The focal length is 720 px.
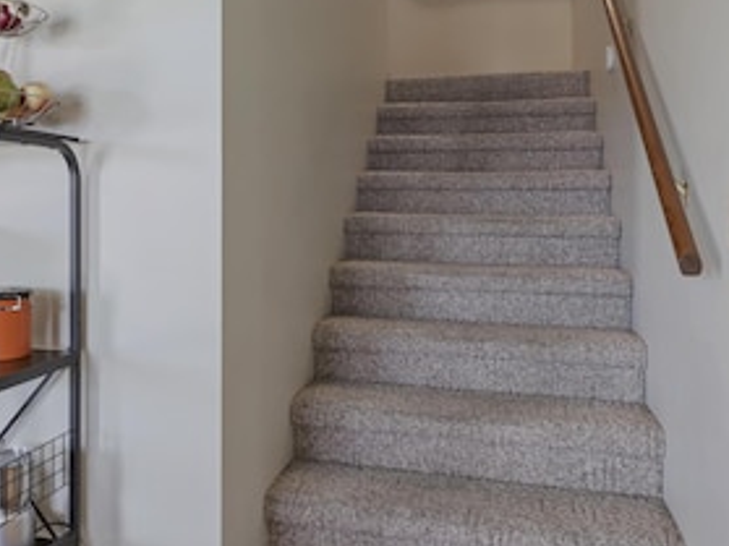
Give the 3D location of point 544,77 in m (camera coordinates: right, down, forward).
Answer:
(0.90, -1.01, 3.61)

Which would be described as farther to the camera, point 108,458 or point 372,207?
point 372,207

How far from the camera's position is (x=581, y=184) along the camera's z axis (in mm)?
2913

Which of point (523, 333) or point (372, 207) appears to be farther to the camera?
point (372, 207)

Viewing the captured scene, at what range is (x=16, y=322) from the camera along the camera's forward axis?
1627 mm

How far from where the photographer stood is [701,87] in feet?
5.18

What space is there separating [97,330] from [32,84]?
0.61 meters

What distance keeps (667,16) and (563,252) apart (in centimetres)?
105

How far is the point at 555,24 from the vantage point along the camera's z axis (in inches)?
175

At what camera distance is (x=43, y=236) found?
5.81ft

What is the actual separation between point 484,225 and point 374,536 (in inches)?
49.7

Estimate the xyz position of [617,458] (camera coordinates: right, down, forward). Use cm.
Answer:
(68, 49, 208)

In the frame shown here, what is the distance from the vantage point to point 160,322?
1.70 meters

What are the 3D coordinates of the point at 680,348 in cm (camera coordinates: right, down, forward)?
(75, 17, 182)

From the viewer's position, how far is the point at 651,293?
7.05 feet

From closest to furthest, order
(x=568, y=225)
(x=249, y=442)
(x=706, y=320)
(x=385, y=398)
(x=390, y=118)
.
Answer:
(x=706, y=320)
(x=249, y=442)
(x=385, y=398)
(x=568, y=225)
(x=390, y=118)

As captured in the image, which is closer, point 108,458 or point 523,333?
point 108,458

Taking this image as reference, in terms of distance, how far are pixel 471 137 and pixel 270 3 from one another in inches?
62.5

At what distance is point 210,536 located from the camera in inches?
68.4

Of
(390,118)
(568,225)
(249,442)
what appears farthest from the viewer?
(390,118)

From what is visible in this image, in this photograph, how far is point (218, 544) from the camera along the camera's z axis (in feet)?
5.70

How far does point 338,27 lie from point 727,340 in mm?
1845

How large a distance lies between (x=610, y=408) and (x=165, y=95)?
1.55 m
